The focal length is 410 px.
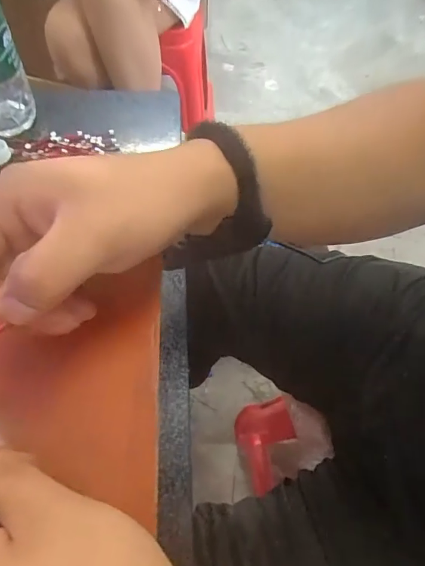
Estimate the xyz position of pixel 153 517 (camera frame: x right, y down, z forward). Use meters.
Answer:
(-0.028, 0.113, 0.197)

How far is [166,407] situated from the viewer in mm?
330

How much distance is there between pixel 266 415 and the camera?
829 mm

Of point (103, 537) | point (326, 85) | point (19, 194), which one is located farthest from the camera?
point (326, 85)

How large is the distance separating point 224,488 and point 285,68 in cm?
138.3

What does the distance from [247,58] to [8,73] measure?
1.338m

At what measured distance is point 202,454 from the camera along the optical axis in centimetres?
94.6

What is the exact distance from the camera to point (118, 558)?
14.7cm

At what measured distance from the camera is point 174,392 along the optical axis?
0.336 metres

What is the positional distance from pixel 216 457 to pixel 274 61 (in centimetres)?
136.1

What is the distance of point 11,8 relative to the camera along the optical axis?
3.694ft

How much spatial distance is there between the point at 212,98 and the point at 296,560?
4.220 feet

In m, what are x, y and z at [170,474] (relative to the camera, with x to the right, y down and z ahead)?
(-0.032, 0.144, 0.309)

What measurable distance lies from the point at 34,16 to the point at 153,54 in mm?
506

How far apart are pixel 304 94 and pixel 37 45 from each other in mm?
861

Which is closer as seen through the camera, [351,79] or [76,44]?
[76,44]

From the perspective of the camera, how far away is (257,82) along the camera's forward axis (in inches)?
58.05

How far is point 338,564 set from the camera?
0.366 meters

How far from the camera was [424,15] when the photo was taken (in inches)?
67.56

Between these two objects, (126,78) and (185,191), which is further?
(126,78)

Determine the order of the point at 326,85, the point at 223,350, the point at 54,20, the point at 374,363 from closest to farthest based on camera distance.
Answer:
1. the point at 374,363
2. the point at 223,350
3. the point at 54,20
4. the point at 326,85

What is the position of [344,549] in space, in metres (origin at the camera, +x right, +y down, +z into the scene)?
(0.119, 0.241, 0.373)
